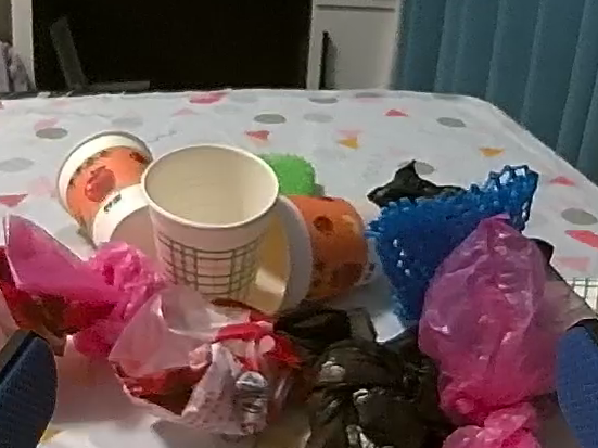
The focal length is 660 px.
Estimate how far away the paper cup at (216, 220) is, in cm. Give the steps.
Physical size ≈ 6.4 cm
Endpoints: (145, 197), (265, 236)
Apparent size = √((265 - 145)² + (236 - 197)²) = 126 px
Distance = focal length · physical size / apparent size = 660 · 6.4 / 126 = 33.5 cm
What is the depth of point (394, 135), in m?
0.667
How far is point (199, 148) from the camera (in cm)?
35.3
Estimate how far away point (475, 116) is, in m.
0.738
